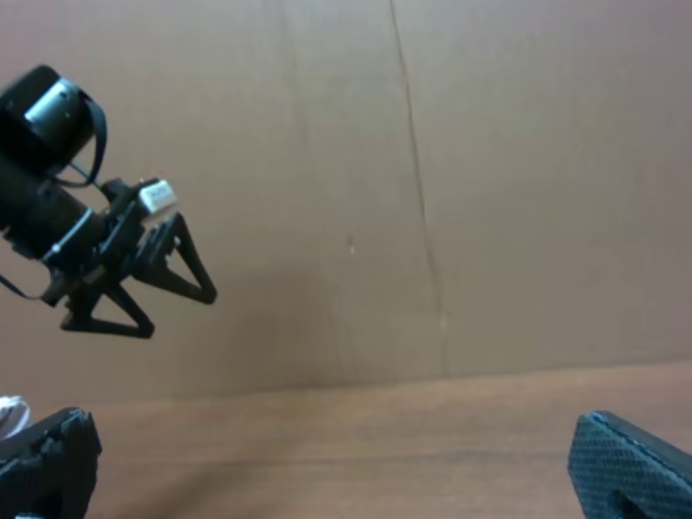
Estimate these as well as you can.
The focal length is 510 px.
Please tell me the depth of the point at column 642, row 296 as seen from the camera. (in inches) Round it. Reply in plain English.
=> From where the picture was taken, the point at column 642, row 296 is about 23 inches away.
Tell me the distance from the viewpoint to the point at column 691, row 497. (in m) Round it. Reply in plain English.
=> Measured from the camera, the point at column 691, row 497 is 0.07 metres away.
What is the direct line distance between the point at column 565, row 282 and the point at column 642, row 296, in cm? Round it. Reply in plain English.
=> Taking depth into account, the point at column 565, row 282 and the point at column 642, row 296 are 8 centimetres apart.
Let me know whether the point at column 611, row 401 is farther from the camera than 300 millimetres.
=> Yes.
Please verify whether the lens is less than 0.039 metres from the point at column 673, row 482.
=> No.
